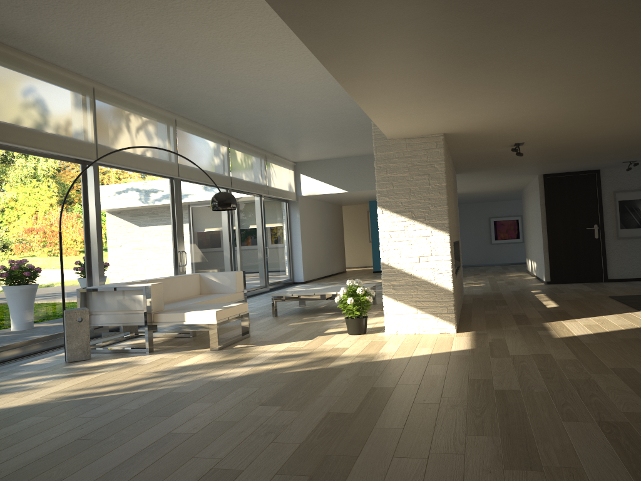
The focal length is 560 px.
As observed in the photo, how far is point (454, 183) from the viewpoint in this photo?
784 centimetres

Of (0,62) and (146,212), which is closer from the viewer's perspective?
(0,62)

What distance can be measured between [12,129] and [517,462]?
5.29 m

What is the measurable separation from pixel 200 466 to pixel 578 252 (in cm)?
890

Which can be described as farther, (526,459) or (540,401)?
(540,401)

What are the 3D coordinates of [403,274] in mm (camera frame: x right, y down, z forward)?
(824, 410, 5518)

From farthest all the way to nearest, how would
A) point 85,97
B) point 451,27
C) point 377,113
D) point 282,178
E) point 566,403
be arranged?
1. point 282,178
2. point 85,97
3. point 377,113
4. point 566,403
5. point 451,27

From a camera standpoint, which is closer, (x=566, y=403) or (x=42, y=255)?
(x=566, y=403)

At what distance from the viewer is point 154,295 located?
18.0 feet

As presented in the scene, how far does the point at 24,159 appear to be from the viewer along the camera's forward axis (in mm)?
5724

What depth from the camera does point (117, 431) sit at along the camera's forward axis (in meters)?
2.98

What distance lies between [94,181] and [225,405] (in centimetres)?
418

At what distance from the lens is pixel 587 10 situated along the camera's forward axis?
261cm

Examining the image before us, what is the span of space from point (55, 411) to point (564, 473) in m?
2.91

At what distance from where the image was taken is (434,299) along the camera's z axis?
17.8 ft

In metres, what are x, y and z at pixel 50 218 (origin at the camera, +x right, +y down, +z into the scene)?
(-2.93, -0.16, 6.01)

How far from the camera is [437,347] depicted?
4725 millimetres

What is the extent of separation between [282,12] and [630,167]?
809 cm

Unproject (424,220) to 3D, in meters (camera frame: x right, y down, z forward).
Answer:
(1.03, -0.13, 5.46)

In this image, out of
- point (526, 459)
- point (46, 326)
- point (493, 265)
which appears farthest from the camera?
point (493, 265)

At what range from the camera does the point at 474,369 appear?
3.89 meters

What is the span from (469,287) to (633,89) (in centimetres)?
643

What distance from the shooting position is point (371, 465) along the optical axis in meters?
2.31
